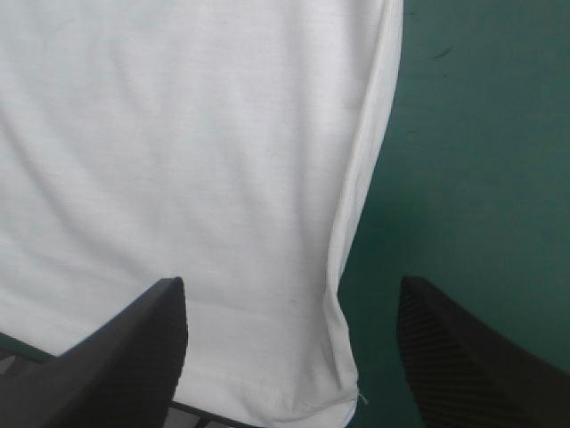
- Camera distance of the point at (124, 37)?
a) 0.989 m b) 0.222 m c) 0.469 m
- b) 0.222 m
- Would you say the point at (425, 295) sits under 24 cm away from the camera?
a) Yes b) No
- a) Yes
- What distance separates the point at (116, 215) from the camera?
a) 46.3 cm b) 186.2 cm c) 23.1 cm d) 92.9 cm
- c) 23.1 cm
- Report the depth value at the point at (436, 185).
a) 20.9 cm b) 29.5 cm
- a) 20.9 cm
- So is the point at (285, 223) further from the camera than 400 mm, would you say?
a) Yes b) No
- b) No
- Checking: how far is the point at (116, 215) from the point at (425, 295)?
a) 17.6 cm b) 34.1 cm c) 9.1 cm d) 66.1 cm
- a) 17.6 cm
